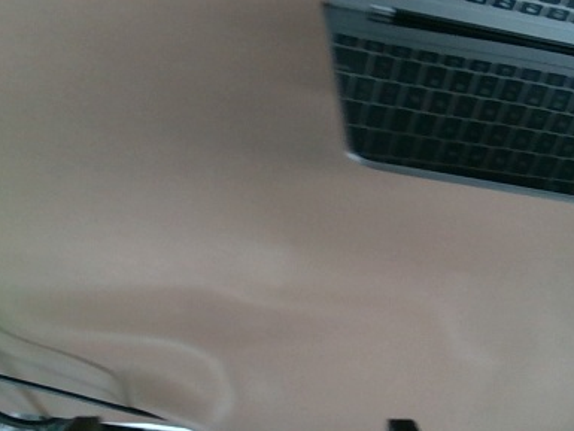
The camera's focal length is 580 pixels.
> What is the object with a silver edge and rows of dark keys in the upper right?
It is a laptop, only partly in view.
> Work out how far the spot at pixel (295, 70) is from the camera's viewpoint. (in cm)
~40.9 cm
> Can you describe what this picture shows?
It shows a mostly bare beige surface with part of a laptop in the upper right and some cables in the lower left corner.
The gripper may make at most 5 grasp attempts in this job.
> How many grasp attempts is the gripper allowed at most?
It is allowed at most 5 grasp attempts.
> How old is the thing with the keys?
I can't tell its age from the photo.
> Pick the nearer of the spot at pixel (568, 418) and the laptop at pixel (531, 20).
the laptop at pixel (531, 20)
